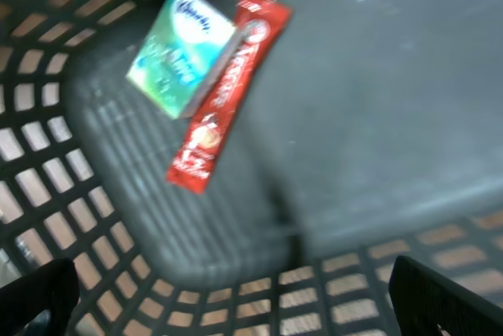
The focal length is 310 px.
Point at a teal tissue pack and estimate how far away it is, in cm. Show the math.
Pixel: (186, 51)
Edge pixels: (151, 100), (211, 6)
Span in pixels = sqrt((211 - 151)**2 + (100 - 6)**2) = 112 px
Actual span ~ 7.4 cm
Distance = focal length * actual span / span in pixels = 310 * 7.4 / 112 = 20.5 cm
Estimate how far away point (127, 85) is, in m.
0.254
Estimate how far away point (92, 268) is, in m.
0.232
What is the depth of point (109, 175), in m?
0.274
